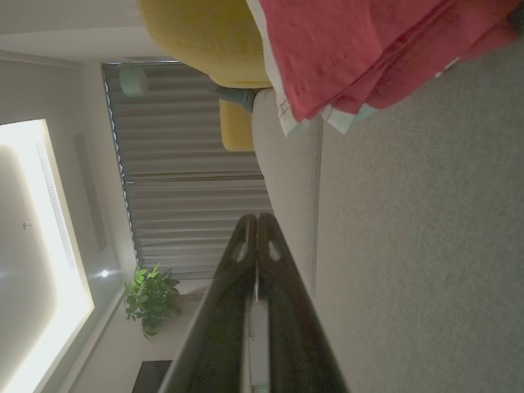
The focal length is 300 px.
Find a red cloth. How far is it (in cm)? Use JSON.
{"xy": [376, 20], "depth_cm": 11.9}
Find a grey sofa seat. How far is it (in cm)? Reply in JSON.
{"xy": [467, 250], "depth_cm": 15.1}
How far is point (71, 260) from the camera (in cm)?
319.2
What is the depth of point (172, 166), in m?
3.983
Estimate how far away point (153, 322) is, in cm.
359.6
